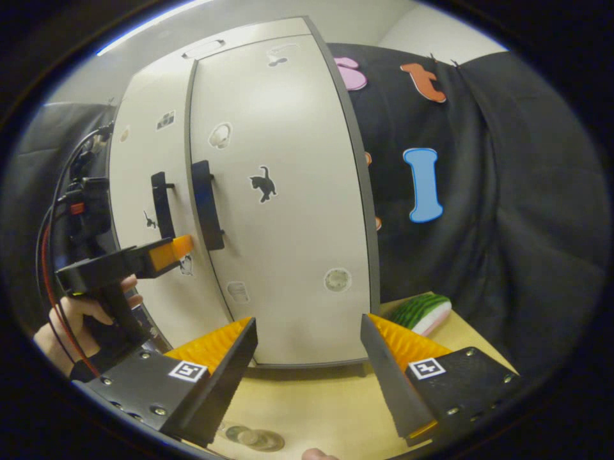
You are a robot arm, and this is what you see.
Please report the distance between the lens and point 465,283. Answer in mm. about 682 mm
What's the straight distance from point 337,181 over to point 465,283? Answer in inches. about 33.6 in
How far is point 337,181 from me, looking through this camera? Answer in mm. about 284 mm
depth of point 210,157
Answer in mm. about 279 mm
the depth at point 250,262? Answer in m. about 0.313 m
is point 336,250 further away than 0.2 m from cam yes
